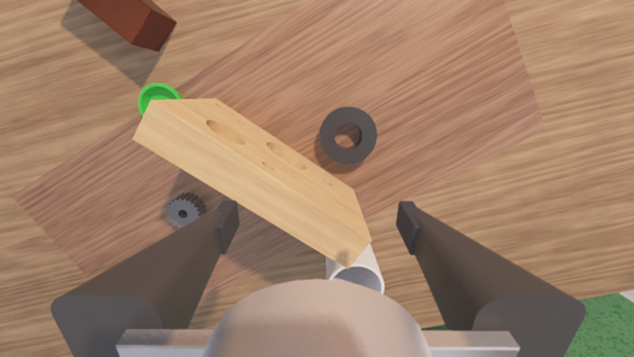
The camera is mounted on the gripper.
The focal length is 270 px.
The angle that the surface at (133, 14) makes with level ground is 0°.
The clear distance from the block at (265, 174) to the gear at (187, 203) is 9 centimeters.
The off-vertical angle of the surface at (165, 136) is 90°.
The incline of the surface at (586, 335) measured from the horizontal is 90°.
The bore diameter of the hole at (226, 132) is 4 centimeters.
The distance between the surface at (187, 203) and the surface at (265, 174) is 18 centimeters.
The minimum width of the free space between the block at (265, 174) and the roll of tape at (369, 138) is 2 centimeters.
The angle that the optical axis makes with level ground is 73°.
